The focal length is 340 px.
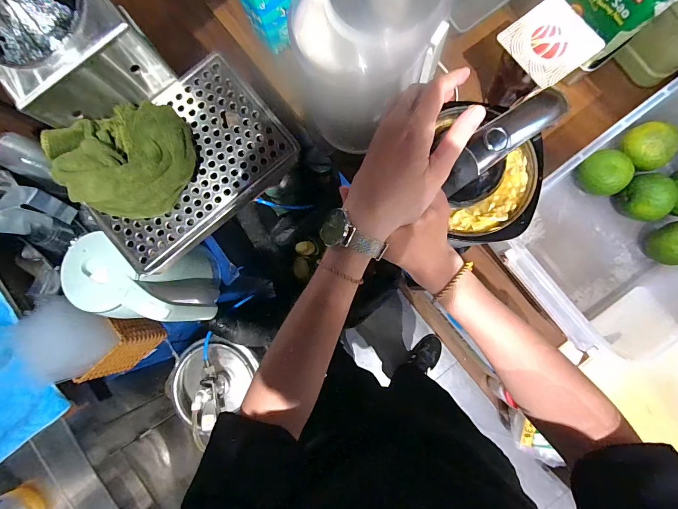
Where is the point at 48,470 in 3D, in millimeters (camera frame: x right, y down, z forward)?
(-526, 391, 611)

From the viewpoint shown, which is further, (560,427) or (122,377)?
(122,377)

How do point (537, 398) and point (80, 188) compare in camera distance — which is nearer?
point (537, 398)

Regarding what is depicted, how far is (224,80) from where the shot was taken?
0.40 metres

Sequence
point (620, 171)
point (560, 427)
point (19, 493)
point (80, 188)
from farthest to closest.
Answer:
point (19, 493) → point (620, 171) → point (80, 188) → point (560, 427)

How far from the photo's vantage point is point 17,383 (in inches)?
23.92

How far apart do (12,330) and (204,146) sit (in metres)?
0.52

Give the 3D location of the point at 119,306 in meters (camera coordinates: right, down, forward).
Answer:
(-0.344, 0.082, 0.529)

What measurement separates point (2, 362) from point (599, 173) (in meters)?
1.05

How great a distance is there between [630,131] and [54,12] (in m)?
0.74

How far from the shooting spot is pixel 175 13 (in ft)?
2.13

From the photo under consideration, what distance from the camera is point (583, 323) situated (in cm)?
43.3

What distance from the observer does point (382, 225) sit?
26.5 centimetres

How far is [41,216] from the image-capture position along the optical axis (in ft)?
1.99

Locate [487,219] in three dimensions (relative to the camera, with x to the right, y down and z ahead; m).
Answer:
(0.171, -0.040, 0.389)

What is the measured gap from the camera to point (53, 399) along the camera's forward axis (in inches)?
23.54

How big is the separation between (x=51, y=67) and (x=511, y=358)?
20.08 inches

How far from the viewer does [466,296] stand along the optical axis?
12.67 inches

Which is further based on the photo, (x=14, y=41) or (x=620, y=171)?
(x=620, y=171)

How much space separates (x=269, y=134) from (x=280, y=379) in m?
0.27

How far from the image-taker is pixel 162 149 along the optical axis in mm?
345

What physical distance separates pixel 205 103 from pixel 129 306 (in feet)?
1.09

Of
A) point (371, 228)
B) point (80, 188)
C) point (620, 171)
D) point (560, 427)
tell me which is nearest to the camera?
point (371, 228)
